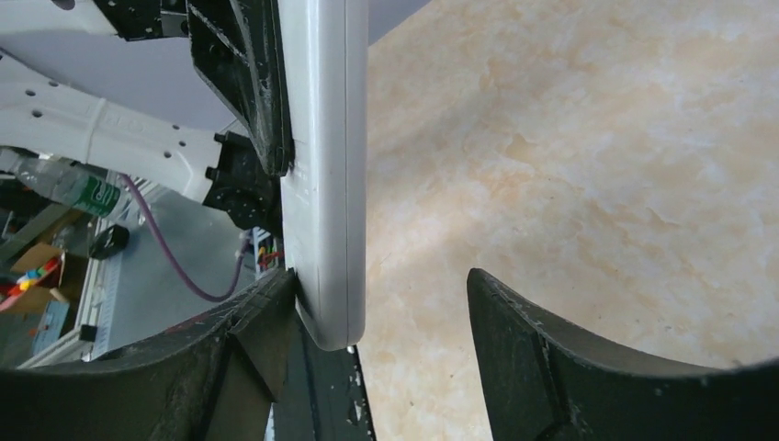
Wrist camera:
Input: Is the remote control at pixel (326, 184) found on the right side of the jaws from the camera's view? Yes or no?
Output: No
